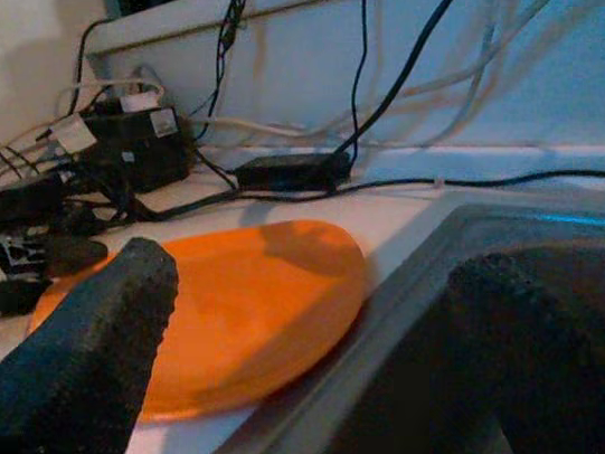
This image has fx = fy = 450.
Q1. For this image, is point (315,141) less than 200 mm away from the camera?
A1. No.

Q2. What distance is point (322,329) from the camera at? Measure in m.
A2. That's 0.259 m.

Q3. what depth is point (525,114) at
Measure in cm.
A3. The camera is 41.4 cm from point (525,114).

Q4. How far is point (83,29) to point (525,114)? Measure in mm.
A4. Around 692 mm, point to point.

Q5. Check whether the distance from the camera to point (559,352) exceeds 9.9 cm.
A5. No.

